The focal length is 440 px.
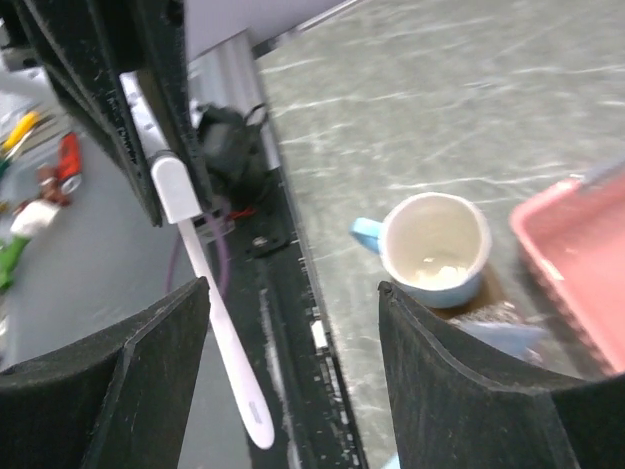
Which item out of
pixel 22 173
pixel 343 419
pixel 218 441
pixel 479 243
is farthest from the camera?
pixel 22 173

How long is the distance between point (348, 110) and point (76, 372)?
56.1 centimetres

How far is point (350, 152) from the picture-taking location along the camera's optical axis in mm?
565

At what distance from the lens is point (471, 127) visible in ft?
1.698

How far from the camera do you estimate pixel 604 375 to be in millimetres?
389

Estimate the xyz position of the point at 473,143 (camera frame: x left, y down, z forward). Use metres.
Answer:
(-0.189, -0.107, 0.510)

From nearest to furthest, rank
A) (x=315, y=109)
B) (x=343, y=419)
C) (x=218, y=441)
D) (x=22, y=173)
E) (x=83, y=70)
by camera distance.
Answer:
(x=83, y=70) < (x=343, y=419) < (x=218, y=441) < (x=315, y=109) < (x=22, y=173)

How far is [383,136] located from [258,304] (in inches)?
10.39

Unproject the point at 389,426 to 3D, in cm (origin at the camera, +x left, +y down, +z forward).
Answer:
(-7.7, 19.3, 43.6)

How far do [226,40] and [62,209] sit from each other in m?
0.395

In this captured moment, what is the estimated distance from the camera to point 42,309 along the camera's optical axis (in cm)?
65.8

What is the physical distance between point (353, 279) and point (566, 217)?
0.226m

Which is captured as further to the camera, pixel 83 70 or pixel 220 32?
pixel 220 32

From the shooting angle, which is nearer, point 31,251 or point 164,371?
point 164,371

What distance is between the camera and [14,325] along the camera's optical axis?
66.9 cm

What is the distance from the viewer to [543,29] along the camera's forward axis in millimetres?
530

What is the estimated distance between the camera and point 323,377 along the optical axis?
0.475 m

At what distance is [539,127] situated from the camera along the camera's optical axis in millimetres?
489

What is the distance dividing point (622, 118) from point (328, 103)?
0.345m

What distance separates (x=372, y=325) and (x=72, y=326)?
1.451ft

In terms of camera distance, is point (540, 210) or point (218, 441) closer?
point (540, 210)

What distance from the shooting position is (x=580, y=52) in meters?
0.502

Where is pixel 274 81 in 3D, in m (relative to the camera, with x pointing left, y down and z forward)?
(0.058, -0.232, 0.657)
